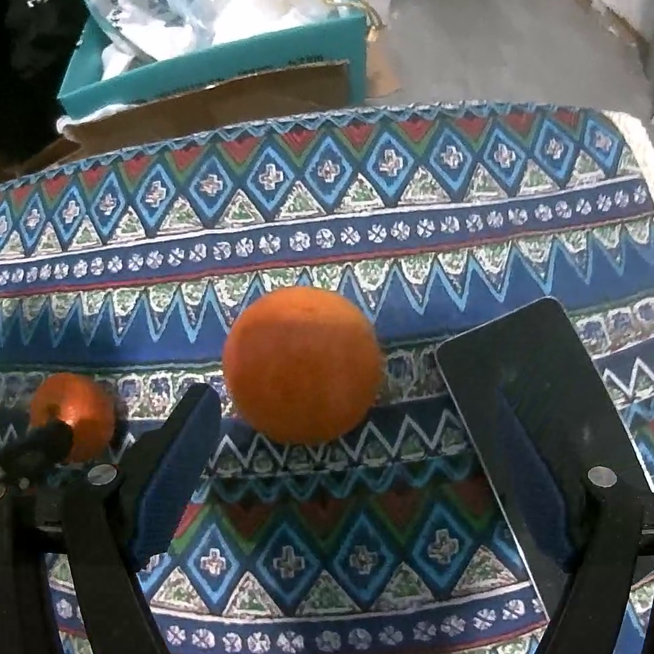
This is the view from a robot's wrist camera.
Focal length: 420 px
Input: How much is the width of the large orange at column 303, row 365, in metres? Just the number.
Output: 0.064
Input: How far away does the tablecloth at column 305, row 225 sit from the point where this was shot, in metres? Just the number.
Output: 0.233
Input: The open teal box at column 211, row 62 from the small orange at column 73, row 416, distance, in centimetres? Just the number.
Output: 36.0
